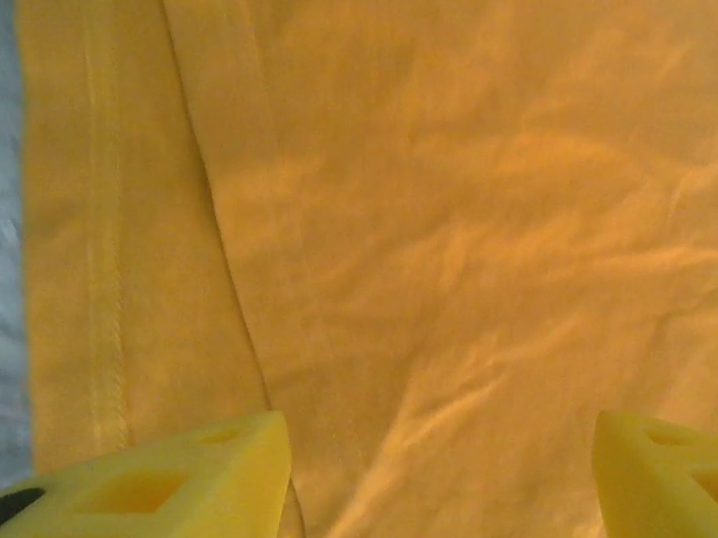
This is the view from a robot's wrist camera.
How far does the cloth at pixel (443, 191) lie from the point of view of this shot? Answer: I'd estimate 17.9 cm.
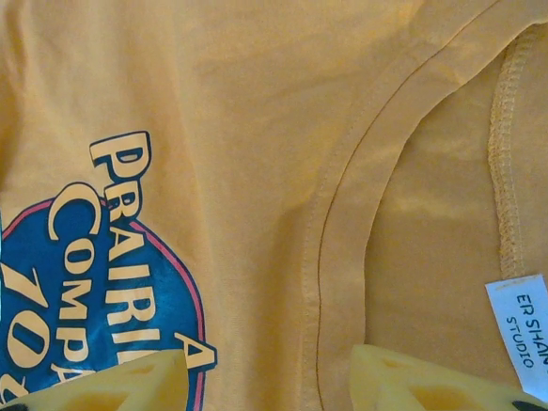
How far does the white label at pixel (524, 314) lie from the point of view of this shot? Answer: I'd estimate 12.3 cm.
